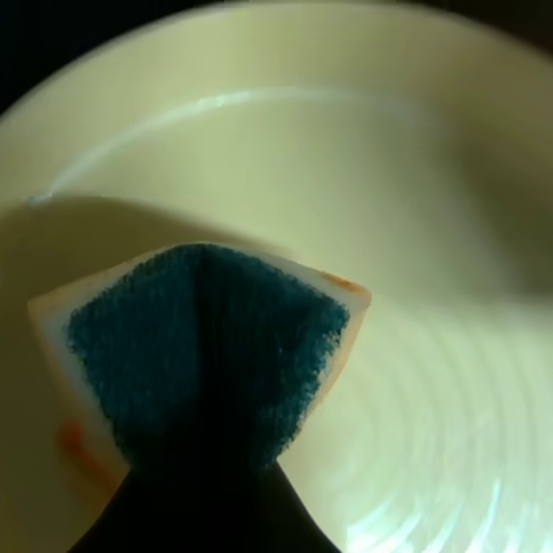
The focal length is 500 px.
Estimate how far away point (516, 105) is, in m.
0.11
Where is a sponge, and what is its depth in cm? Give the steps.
Location: (197, 338)
Edge pixels: (197, 244), (205, 465)
Size in the image = sqrt((205 - 197)**2 + (465 - 244)**2) = 221 px
Physical size ~ 3.4 cm
Distance = focal length * physical size / size in the image = 500 * 3.4 / 221 = 7.7 cm
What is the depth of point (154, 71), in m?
0.11
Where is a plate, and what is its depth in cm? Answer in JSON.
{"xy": [355, 137], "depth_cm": 11.5}
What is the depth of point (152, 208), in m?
0.11
